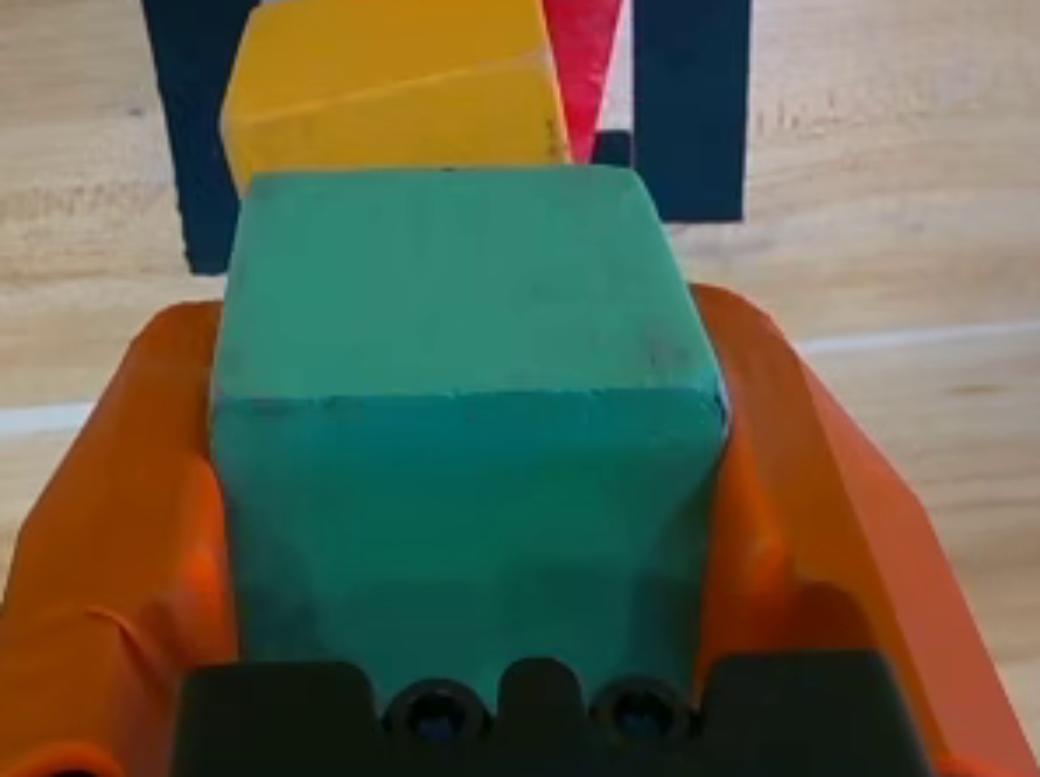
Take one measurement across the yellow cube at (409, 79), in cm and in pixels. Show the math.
Real size ≈ 3.8 cm
Edge pixels: (222, 114), (552, 53)
Apparent size = sqrt((552 - 222)^2 + (114 - 53)^2) = 336 px
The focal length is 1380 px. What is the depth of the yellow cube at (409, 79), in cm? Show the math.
Depth = focal length * real size / apparent size = 1380 * 3.8 / 336 = 15.6 cm
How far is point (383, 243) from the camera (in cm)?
12.4
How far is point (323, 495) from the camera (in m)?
0.111
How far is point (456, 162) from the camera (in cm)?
15.7
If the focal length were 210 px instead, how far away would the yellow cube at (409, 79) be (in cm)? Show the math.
Depth = focal length * real size / apparent size = 210 * 3.8 / 336 = 2.4 cm
